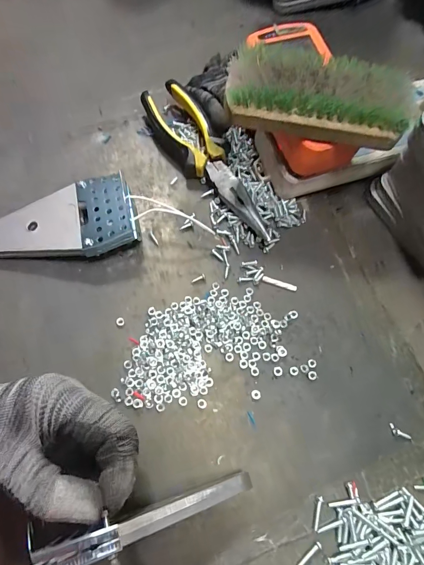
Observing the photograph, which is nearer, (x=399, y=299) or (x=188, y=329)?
(x=188, y=329)

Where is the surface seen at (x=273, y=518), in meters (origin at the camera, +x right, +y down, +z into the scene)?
(0.045, 0.172, 0.229)

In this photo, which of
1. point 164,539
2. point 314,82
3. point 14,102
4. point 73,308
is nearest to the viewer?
point 164,539

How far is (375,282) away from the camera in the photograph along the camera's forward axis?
1.074 feet

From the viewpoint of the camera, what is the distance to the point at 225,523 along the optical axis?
226mm

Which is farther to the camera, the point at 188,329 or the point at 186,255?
the point at 186,255

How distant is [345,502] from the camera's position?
23.3cm

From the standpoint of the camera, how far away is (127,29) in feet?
1.495

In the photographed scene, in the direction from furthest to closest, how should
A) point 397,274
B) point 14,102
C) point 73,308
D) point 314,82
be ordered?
point 14,102, point 397,274, point 73,308, point 314,82

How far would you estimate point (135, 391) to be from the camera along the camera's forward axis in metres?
0.258

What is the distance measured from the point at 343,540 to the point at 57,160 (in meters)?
0.417

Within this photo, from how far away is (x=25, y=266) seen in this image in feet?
0.989

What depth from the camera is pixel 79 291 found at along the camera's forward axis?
29.8 centimetres

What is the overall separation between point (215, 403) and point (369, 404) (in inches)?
4.89

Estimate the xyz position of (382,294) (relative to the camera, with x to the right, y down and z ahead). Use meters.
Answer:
(0.154, 0.015, 0.321)

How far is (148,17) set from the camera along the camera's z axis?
462mm

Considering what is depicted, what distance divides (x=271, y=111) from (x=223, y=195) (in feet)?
0.269

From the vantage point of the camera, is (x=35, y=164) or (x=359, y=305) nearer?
(x=359, y=305)

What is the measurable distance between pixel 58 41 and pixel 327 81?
35.3 cm

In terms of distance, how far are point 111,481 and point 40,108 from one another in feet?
1.263

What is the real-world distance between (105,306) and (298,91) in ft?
0.714

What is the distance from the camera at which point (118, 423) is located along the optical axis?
186 millimetres

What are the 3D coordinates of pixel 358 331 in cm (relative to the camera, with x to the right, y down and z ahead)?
(12.5, 4.5, 29.9)
